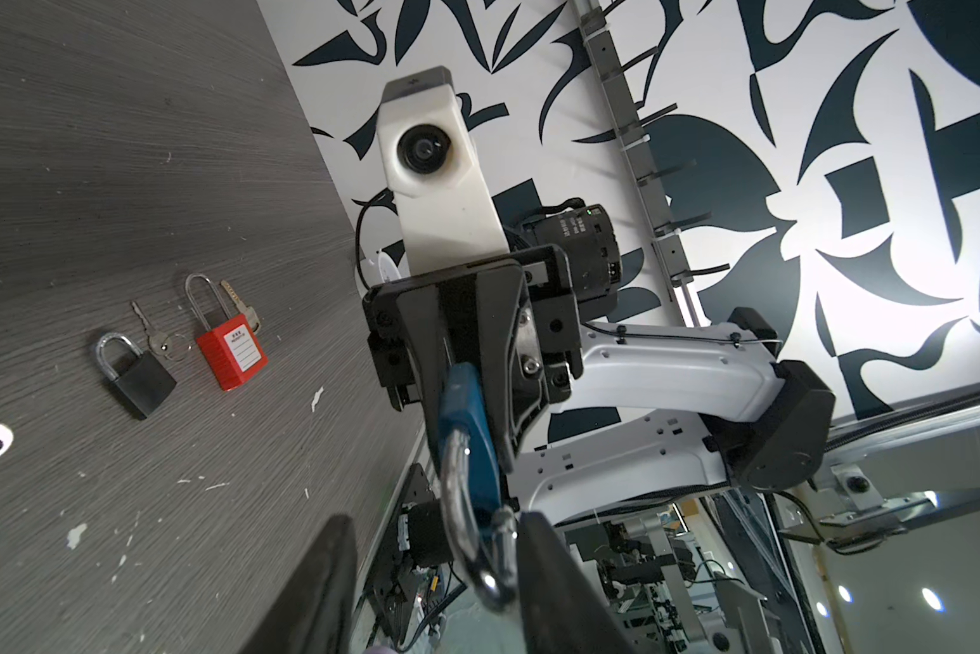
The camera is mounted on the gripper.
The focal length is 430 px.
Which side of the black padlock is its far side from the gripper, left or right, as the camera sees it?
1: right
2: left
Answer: 2
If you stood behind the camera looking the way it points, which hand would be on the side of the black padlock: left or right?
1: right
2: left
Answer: 2
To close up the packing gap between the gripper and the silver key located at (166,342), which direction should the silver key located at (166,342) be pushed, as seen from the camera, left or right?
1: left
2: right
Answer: 2
